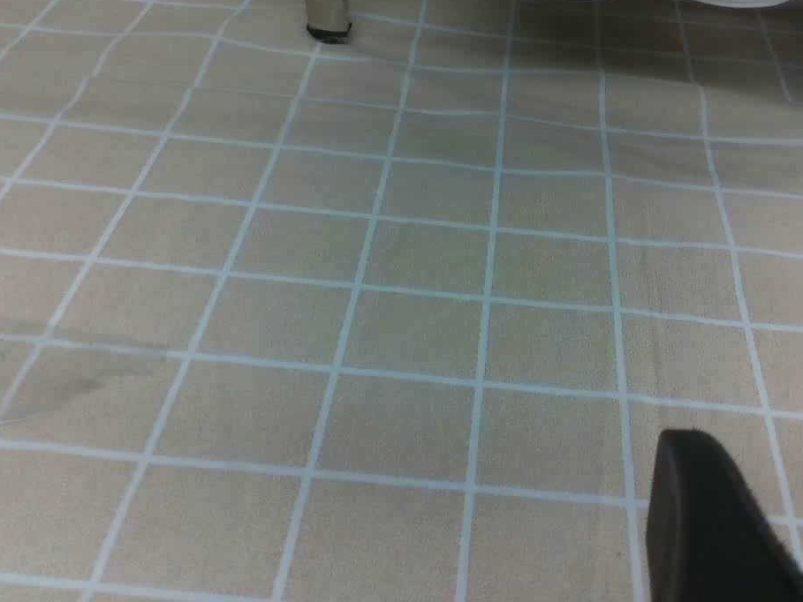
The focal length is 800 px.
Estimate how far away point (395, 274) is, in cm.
29.0
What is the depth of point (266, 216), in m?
0.31
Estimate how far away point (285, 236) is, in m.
0.30
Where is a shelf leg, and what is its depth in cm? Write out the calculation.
Position in the image: (327, 3)
Opposite edges: (305, 6), (349, 3)
Apparent size = √((349 - 305)² + (6 - 3)²) = 44 px
Physical size ≈ 2.2 cm
Depth = focal length × physical size / apparent size = 800 × 2.2 / 44 = 40.0 cm
